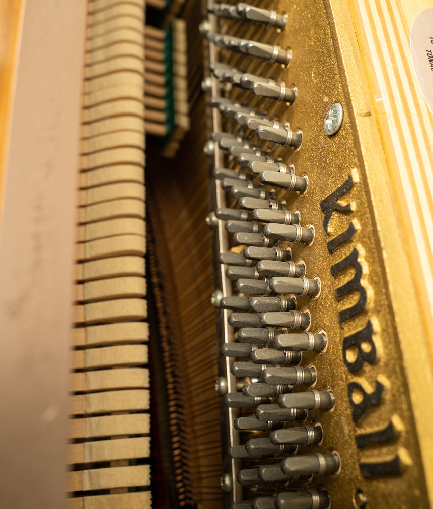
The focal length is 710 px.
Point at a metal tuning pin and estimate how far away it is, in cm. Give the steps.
Position in the image: (310, 464)
Edges: (281, 467), (339, 462)
Span in the image = √((339 − 281)² + (467 − 462)²) = 58 px
Physical span ≈ 2.8 cm
Distance from the camera = focal length × physical span / span in the image = 710 × 2.8 / 58 = 34.3 cm
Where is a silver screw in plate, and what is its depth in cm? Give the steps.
Position in the image: (333, 119)
Edges: (329, 135), (338, 102)
Span in the image = √((338 − 329)² + (135 − 102)²) = 34 px
Physical span ≈ 1.8 cm
Distance from the camera = focal length × physical span / span in the image = 710 × 1.8 / 34 = 37.6 cm
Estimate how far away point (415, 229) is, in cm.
34.2
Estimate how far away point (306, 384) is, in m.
0.36
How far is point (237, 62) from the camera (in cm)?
50.1
